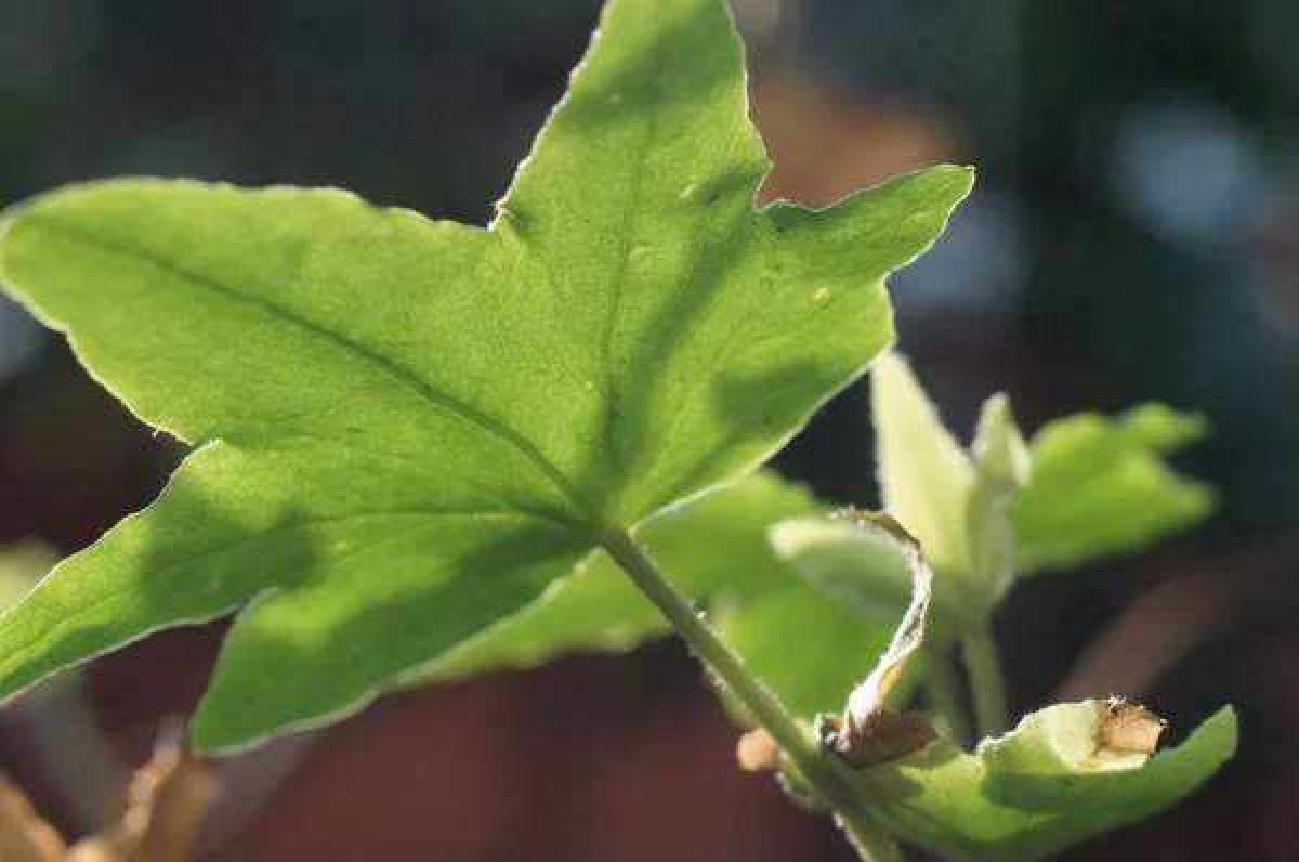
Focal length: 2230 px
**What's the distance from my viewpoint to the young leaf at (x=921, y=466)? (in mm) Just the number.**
165

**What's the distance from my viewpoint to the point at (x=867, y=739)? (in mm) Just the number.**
131

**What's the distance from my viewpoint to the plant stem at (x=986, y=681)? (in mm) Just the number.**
166

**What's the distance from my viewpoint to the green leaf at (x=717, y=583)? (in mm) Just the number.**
191

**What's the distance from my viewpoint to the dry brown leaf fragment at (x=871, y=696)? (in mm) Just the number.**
129

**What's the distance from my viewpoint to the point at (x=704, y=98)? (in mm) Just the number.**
124

